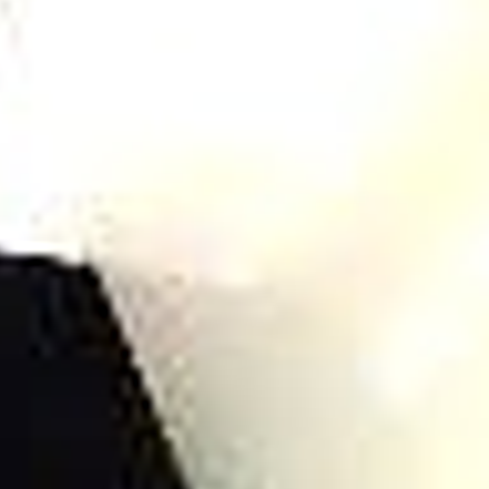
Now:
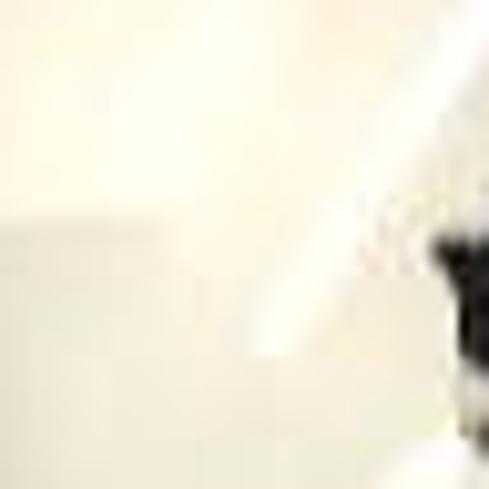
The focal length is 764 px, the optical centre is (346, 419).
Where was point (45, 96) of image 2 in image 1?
[411, 204]
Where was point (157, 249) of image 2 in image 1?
[466, 271]
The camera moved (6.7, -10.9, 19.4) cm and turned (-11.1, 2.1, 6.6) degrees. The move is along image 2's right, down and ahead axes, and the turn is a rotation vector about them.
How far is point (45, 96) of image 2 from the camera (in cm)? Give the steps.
Same point in image 1: (411, 204)
Lens distortion: too large to triangulate
Depth ~ 14.9 cm
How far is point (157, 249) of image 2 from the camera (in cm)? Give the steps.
Same point in image 1: (466, 271)
Lens distortion: small
Without the rotation = (466, 271) rotated by (11.1, -2.1, -6.6) degrees = (416, 99)
Shift in x = 416 - 157 = 259 px
Pixels from centre = 416 - 346 = 70 px
Depth = (focal length * move right - pixels from centre * move ahead) / shift = (764 * 6.7 - 70 * 19.4) / 259 = (5118.8 - 1358) / 259 = 3760.8 / 259 = 14.5 cm
